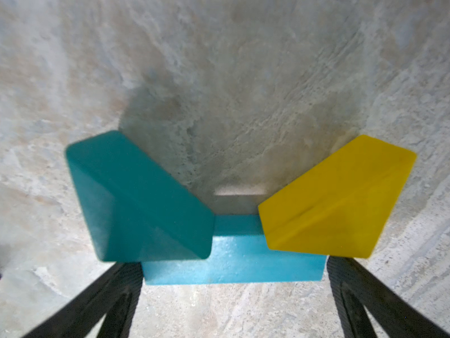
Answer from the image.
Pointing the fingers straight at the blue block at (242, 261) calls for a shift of 0.4 cm to the right and 1.2 cm up.
